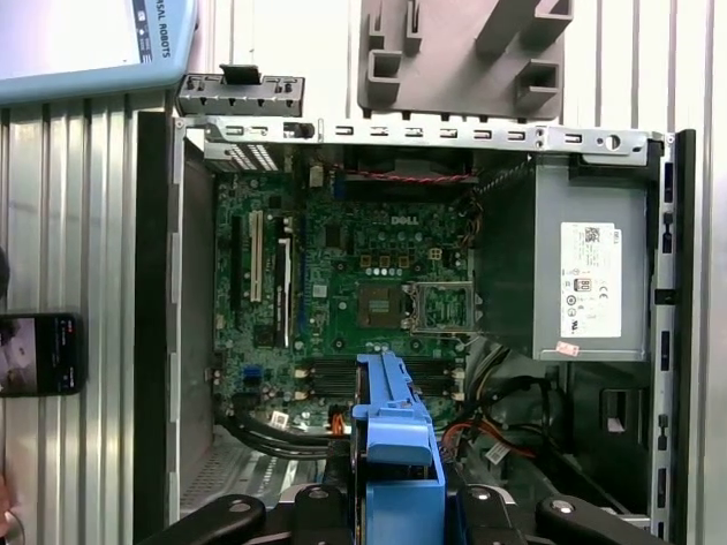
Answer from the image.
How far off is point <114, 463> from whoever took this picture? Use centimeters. That's 45.0 cm.
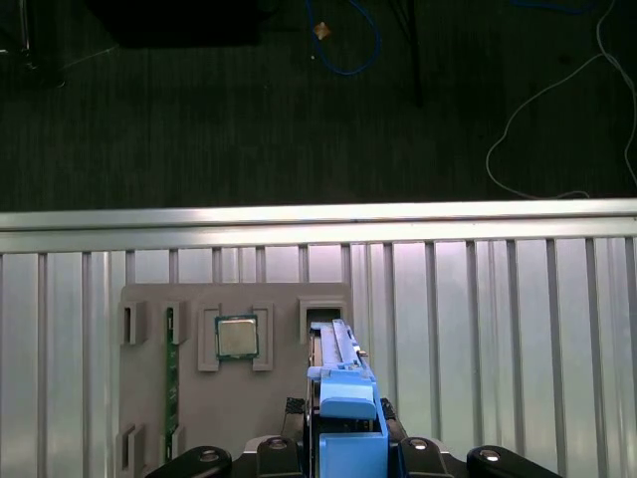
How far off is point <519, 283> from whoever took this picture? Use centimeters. That's 37.2 cm.
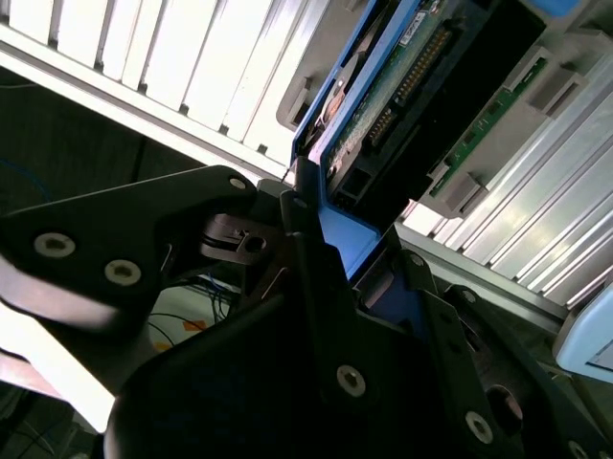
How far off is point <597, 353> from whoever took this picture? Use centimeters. That's 42.4 cm.
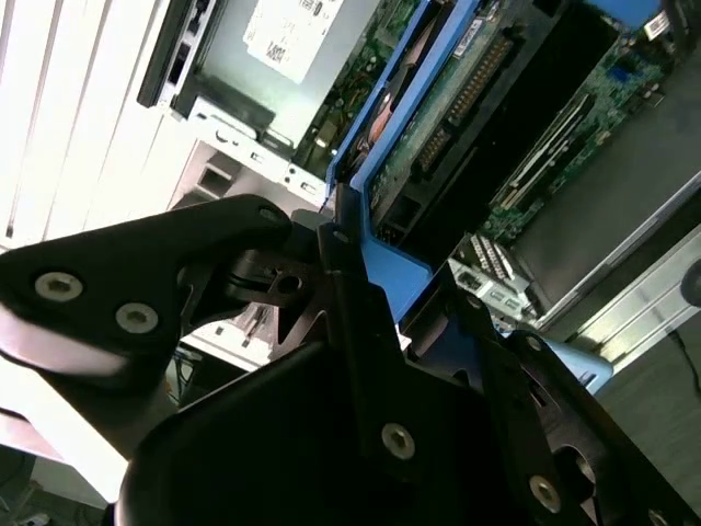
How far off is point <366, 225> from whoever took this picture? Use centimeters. That's 13.5 cm.
